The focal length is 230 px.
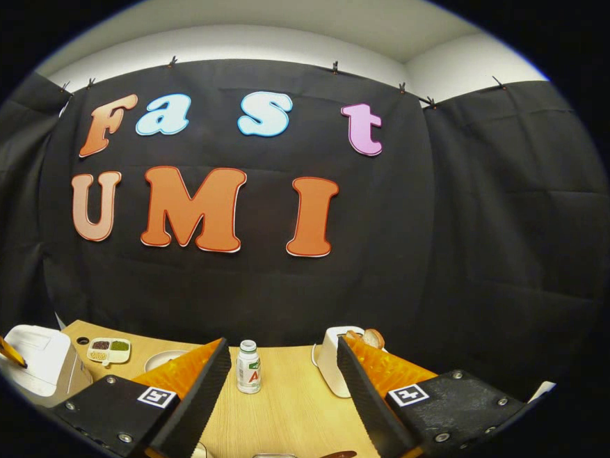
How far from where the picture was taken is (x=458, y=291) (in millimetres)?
704

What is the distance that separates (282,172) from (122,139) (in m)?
0.651

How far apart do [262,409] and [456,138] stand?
1.387 meters

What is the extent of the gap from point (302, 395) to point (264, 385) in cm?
11.5

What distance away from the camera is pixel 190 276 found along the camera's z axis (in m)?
0.701

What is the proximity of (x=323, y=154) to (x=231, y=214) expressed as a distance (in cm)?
41.7

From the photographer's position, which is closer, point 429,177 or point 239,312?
point 239,312

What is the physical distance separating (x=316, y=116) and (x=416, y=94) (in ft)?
2.610

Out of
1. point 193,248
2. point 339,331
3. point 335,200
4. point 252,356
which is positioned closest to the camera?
point 252,356

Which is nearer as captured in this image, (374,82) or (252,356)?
(252,356)

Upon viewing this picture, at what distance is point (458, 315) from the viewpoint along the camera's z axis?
66.3 centimetres

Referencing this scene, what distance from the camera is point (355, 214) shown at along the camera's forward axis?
33.07 inches

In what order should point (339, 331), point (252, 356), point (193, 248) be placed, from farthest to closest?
point (193, 248)
point (339, 331)
point (252, 356)

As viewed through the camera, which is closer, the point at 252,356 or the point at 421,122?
the point at 252,356

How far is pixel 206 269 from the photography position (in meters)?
0.715

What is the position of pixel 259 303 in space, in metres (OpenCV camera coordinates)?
(-0.165, 0.308, 0.767)

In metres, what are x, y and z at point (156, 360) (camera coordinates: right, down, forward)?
(-0.450, 0.459, 0.463)

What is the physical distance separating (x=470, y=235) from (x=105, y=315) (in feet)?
5.174

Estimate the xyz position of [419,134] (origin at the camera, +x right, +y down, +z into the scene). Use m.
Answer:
(0.585, -0.542, 0.932)

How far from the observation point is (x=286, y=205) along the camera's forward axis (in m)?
0.773

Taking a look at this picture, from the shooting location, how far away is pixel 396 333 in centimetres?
88.2

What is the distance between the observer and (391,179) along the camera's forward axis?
87.4 centimetres

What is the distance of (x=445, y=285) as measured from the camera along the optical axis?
30.36 inches
